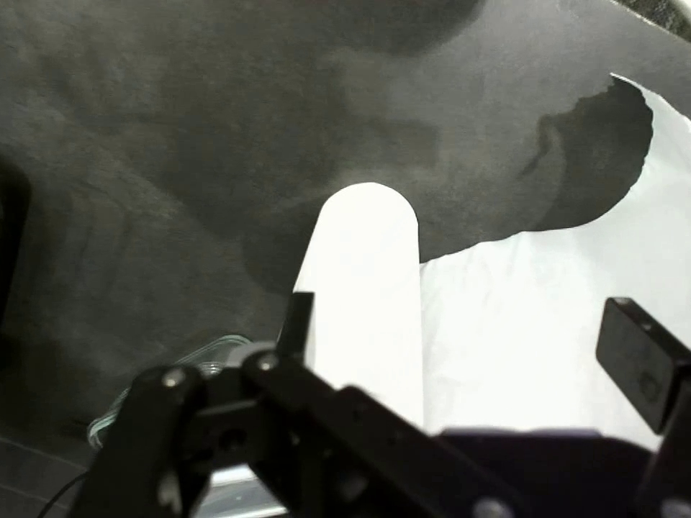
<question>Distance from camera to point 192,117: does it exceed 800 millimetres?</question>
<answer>no</answer>
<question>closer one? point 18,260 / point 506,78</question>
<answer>point 506,78</answer>
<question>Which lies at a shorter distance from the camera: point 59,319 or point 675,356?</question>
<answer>point 675,356</answer>
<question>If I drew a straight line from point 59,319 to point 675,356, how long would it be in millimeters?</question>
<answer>478 millimetres</answer>
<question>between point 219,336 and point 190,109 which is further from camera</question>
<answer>point 219,336</answer>
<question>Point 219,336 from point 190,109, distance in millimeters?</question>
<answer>194 millimetres</answer>
